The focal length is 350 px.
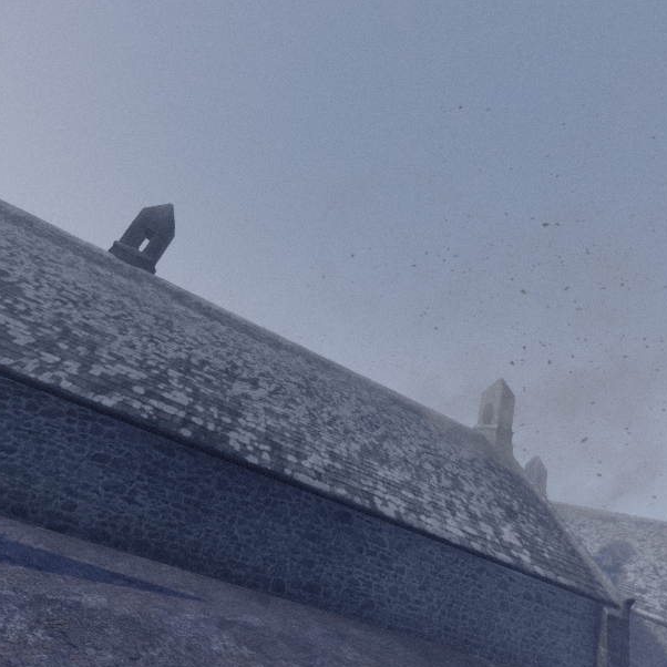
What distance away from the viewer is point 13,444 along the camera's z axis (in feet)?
27.4

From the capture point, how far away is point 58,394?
880 cm

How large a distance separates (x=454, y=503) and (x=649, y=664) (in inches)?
656

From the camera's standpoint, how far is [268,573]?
9866 mm

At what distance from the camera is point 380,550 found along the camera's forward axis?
37.0 ft

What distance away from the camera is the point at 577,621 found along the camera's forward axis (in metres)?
13.6

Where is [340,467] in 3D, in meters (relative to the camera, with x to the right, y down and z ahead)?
(0.24, 4.58, 12.25)

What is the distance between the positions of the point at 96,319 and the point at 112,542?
7070 mm

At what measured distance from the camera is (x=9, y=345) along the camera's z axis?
913 centimetres

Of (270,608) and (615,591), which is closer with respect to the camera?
(270,608)

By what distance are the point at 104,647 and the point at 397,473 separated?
1044 cm

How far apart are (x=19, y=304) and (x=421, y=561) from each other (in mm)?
14964

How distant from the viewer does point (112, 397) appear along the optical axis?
31.2ft

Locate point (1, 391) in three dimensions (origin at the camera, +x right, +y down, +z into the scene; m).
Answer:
(-8.09, 1.42, 8.51)

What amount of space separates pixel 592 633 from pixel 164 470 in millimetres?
16631

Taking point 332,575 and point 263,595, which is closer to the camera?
point 263,595

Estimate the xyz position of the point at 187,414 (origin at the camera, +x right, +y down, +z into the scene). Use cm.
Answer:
(-432, 242, 1046)

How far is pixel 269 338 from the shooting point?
18.1 metres

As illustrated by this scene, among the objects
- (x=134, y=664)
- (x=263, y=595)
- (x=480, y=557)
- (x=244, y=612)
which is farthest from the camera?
(x=480, y=557)

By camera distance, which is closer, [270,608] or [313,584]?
[270,608]

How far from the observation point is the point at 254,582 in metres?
9.67

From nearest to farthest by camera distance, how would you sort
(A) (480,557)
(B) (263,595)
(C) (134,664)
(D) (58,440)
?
(C) (134,664) < (D) (58,440) < (B) (263,595) < (A) (480,557)

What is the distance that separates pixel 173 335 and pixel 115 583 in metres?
8.55
